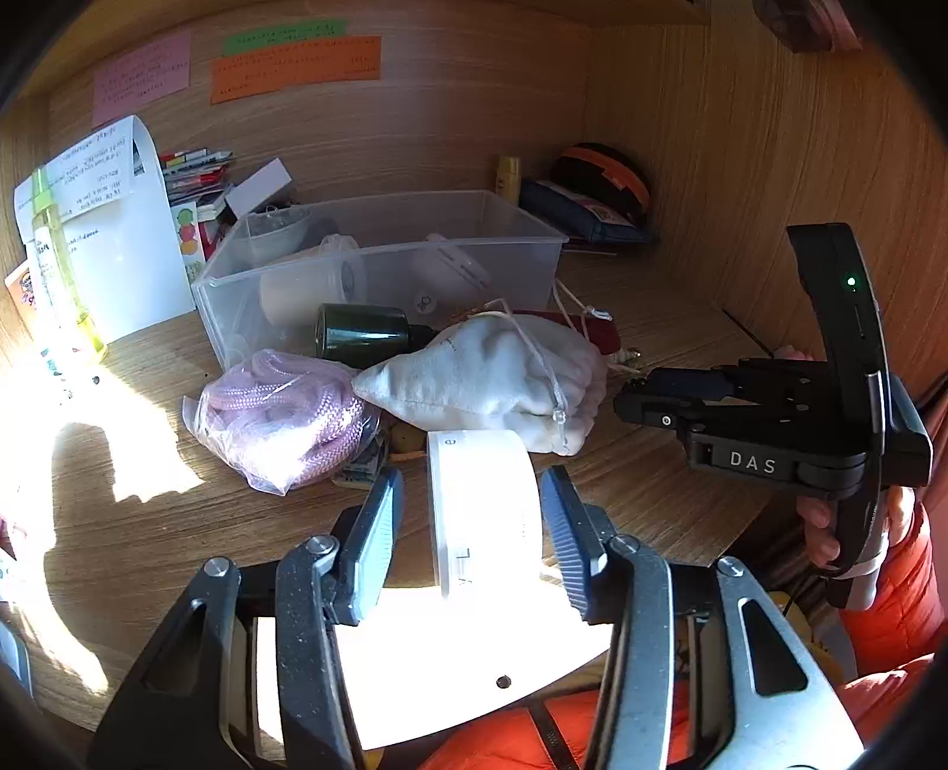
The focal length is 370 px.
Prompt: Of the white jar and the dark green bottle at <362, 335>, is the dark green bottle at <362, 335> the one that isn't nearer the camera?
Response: yes

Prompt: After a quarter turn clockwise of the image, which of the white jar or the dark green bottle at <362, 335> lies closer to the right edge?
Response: the dark green bottle

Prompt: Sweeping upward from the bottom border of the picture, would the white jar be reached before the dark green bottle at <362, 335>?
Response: yes

